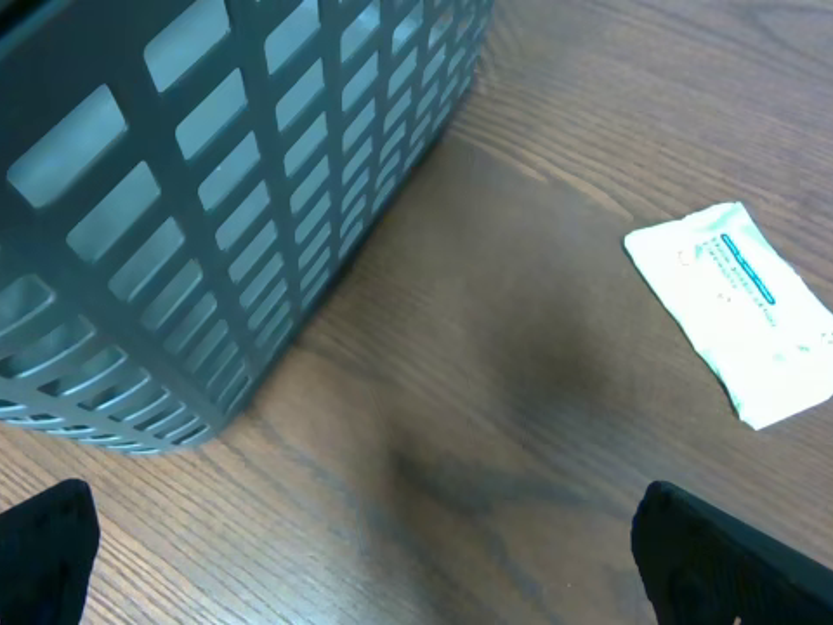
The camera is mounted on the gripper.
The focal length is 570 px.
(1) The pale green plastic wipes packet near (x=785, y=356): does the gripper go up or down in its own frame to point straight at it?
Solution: down
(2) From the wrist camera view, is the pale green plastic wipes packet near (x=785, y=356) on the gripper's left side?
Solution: no
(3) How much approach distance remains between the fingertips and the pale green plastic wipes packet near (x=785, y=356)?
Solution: approximately 200 millimetres
